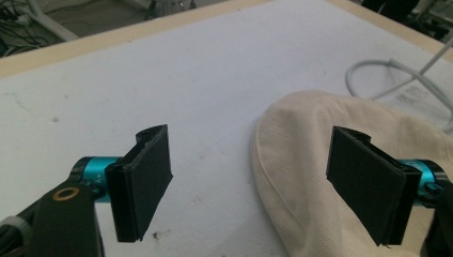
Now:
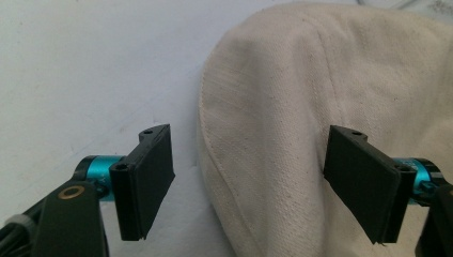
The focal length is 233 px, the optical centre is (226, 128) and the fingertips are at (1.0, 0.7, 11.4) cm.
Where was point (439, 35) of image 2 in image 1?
[393, 115]
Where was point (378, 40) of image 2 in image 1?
[361, 115]
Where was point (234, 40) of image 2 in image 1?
[280, 109]
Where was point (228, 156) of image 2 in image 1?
[277, 174]
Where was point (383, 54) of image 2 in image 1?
[364, 122]
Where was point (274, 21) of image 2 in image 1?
[303, 102]
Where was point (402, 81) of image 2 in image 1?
[375, 138]
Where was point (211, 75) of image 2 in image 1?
[264, 127]
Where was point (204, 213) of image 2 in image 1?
[256, 213]
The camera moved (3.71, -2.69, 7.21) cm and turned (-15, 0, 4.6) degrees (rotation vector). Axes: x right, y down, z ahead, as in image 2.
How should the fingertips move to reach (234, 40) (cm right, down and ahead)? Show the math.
Match in image 1: (280, 109)
Lens distortion: small
Without the rotation = (280, 109) rotated by (15, 0, -4.6) degrees = (279, 40)
Shift in x = 279 - 234 = 45 px
Pixels from centre = 279 - 226 = 53 px
Depth = (focal length · move right - pixels from centre · move ahead) / shift = (233 · 3.71 - 53 · 7.21) / 45 = (864.43 - 382.13) / 45 = 482.3 / 45 = 10.7 cm
Right of the camera = (x - centre x) · depth / focal length = (234 - 226) · 10.7 / 233 = 0.4 cm
Down from the camera = (y - centre y) · depth / focal length = (40 - 128) · 10.7 / 233 = -4.0 cm
Offset = (right, down, depth) - fingertips = (0.4, -4.0, 10.7) - (1.0, 0.7, 11.4) = (-0.6, -4.7, -0.7) cm
Between the fingers? no
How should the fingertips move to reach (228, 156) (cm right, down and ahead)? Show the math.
Match in image 1: (277, 174)
Lens distortion: small
Without the rotation = (277, 174) rotated by (15, 0, -4.6) degrees = (277, 108)
Shift in x = 277 - 228 = 49 px
Pixels from centre = 277 - 226 = 51 px
Depth = (focal length · move right - pixels from centre · move ahead) / shift = (233 · 3.71 - 51 · 7.21) / 49 = (864.43 - 367.71) / 49 = 496.72 / 49 = 10.1 cm
Right of the camera = (x - centre x) · depth / focal length = (228 - 226) · 10.1 / 233 = 0.1 cm
Down from the camera = (y - centre y) · depth / focal length = (156 - 128) · 10.1 / 233 = 1.2 cm
Offset = (right, down, depth) - fingertips = (0.1, 1.2, 10.1) - (1.0, 0.7, 11.4) = (-0.9, 0.5, -1.3) cm
Between the fingers? yes
